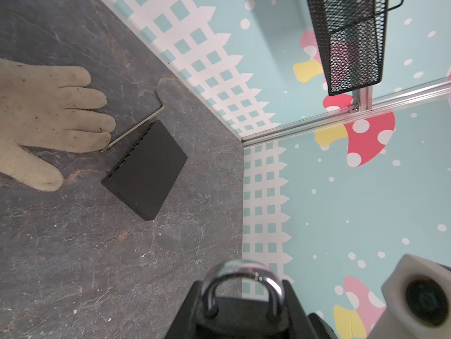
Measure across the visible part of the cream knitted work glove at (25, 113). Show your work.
Real size: about 13.9 cm
Endpoints: (19, 180), (31, 65)
Apparent size = sqrt((31 - 19)^2 + (180 - 65)^2) = 116 px
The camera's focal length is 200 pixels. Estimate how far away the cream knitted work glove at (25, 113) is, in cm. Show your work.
Distance = focal length * real size / apparent size = 200 * 13.9 / 116 = 24.0 cm
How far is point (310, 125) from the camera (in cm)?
72.9
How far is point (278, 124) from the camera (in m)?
0.772
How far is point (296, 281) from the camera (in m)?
0.617
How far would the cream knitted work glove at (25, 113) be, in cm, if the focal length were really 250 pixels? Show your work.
Distance = focal length * real size / apparent size = 250 * 13.9 / 116 = 30.0 cm
